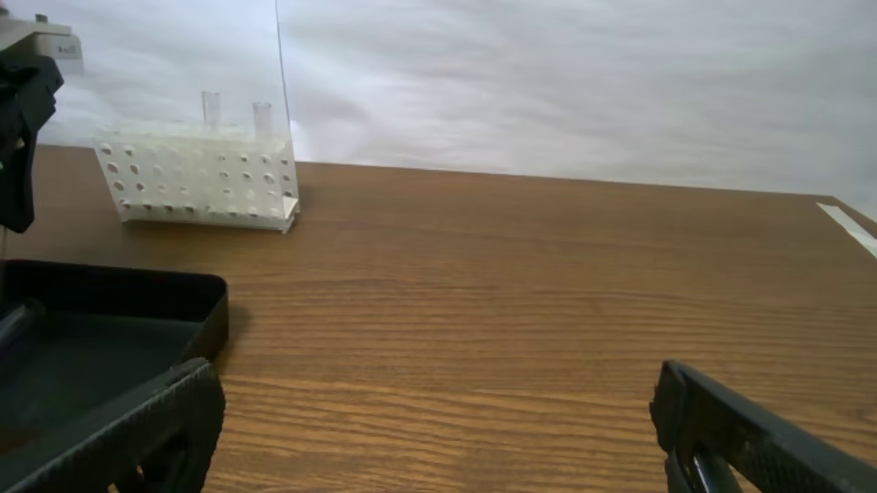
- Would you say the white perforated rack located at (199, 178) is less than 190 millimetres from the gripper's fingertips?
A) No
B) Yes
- A
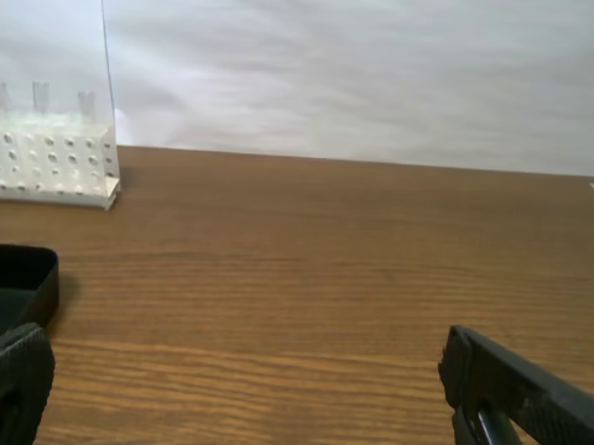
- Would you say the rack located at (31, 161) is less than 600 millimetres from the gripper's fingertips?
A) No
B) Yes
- B
